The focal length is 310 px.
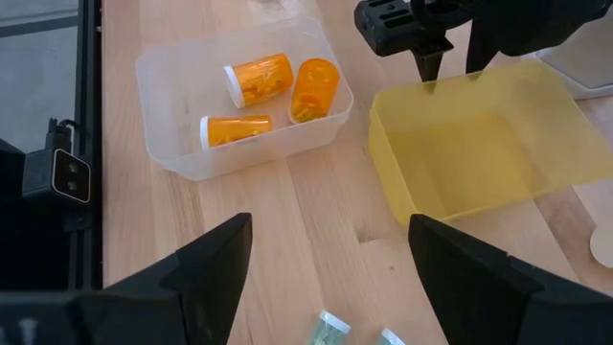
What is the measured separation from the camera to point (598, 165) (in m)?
0.27

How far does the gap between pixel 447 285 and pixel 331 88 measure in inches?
9.47

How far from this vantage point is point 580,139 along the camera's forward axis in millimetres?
283

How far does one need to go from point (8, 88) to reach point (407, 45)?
1831 millimetres

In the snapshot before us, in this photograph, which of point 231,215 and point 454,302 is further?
point 231,215

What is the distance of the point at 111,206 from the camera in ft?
1.03

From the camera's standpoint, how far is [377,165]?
12.60 inches

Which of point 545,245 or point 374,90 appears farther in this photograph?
point 374,90

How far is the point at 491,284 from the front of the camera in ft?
0.21

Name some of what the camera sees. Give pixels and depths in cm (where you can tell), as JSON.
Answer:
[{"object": "clear bin", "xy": [172, 164]}, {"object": "yellow bin", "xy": [460, 152], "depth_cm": 33.7}]

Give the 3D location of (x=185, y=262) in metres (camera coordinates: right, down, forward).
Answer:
(-0.027, 0.020, 0.069)

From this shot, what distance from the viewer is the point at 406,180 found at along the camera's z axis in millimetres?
324

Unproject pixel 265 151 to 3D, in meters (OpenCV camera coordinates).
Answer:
(-0.038, -0.021, 0.305)

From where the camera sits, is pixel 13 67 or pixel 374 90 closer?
pixel 374 90

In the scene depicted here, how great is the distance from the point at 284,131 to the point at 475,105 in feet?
0.73

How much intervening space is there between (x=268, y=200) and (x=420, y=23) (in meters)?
0.21

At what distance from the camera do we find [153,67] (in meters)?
0.32

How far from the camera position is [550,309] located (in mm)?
49
